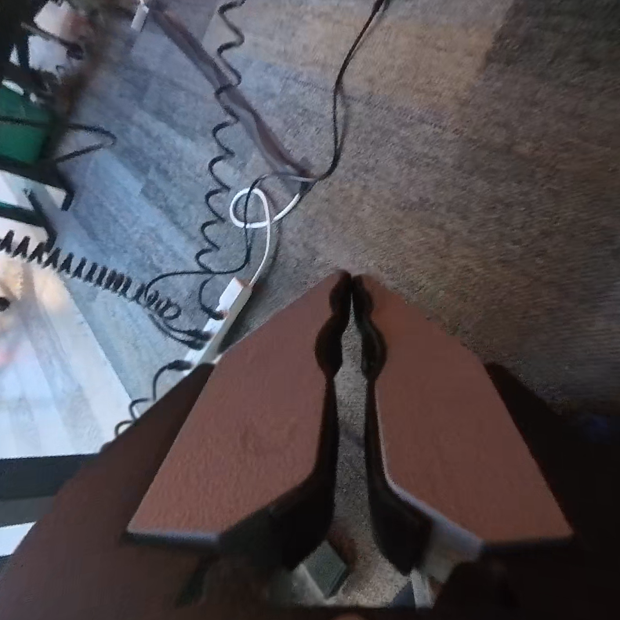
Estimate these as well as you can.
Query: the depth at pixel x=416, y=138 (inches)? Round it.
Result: 33 inches.
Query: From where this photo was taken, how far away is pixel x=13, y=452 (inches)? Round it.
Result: 79 inches.
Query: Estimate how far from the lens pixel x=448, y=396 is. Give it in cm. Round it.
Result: 9 centimetres.
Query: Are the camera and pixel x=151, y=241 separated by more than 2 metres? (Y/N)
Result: N.
